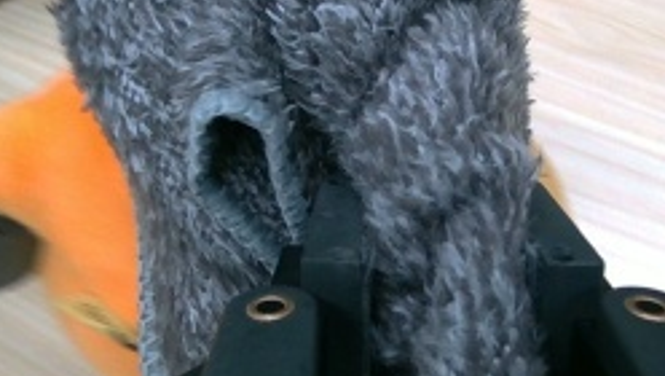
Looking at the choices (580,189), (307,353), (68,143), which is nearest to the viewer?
(307,353)

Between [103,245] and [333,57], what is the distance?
6.0 cm

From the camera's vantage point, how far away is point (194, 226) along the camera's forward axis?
0.092 m

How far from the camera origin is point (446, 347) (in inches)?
2.75

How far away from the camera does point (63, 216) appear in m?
0.114

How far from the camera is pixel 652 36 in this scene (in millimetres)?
255

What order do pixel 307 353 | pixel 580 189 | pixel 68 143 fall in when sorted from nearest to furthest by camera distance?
1. pixel 307 353
2. pixel 68 143
3. pixel 580 189

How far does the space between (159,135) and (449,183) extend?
0.149 ft

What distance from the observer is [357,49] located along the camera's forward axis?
82mm

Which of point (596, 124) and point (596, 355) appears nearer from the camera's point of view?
point (596, 355)

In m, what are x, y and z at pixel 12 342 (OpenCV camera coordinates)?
(-0.109, 0.053, 0.209)

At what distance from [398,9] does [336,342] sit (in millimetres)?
46

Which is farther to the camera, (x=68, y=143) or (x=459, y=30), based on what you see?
(x=68, y=143)

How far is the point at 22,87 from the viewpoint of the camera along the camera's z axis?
0.882ft

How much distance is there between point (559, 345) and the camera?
0.073 metres

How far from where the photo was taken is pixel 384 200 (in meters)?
0.076

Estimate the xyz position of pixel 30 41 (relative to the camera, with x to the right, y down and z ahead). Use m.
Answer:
(-0.141, -0.069, 0.283)

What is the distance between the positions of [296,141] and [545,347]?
1.78 inches

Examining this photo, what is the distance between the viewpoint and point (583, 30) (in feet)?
0.852

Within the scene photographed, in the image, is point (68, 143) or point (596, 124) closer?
point (68, 143)

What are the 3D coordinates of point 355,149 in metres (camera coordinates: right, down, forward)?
(0.003, -0.005, 0.080)

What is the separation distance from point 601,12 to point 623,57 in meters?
0.029
